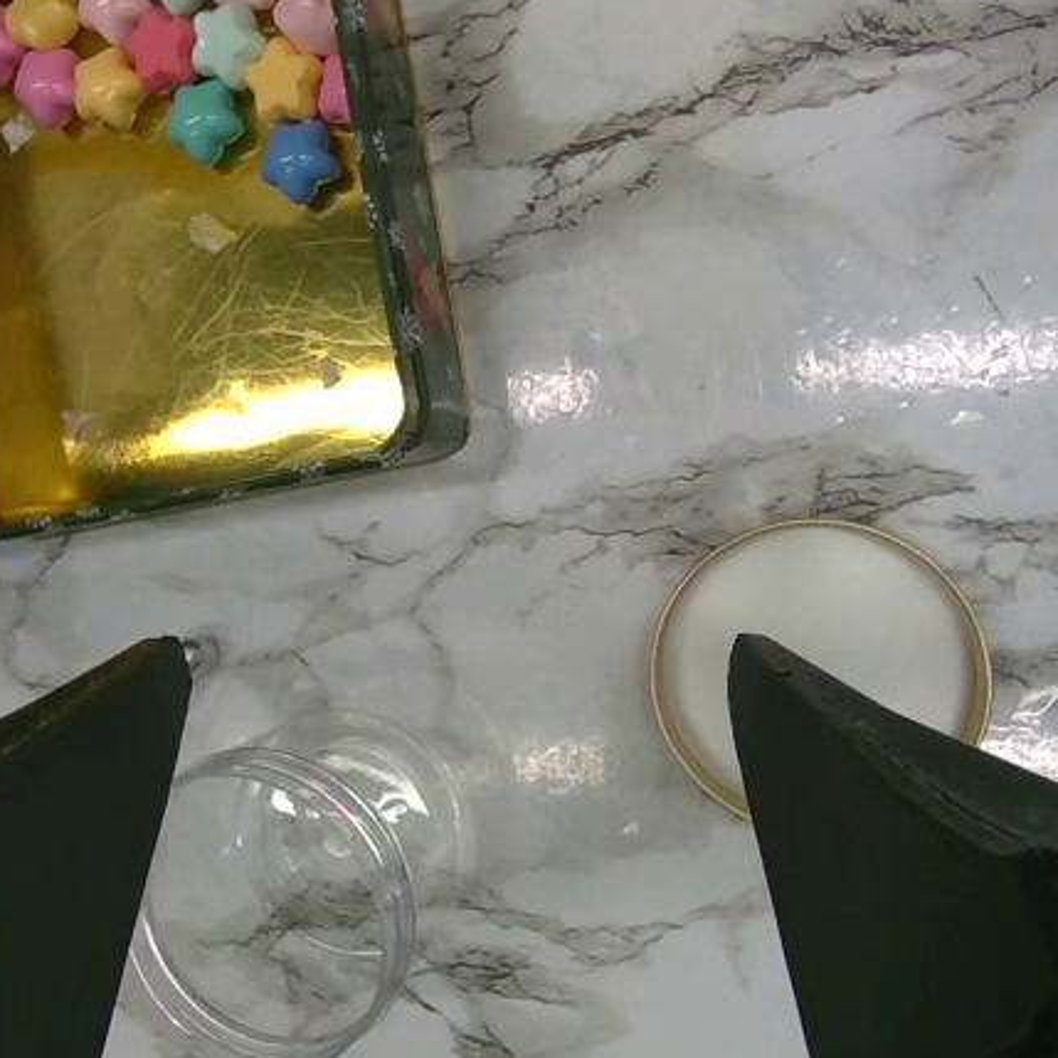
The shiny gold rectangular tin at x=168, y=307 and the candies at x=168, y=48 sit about seventy-five millimetres from each other.
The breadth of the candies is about twenty millimetres.
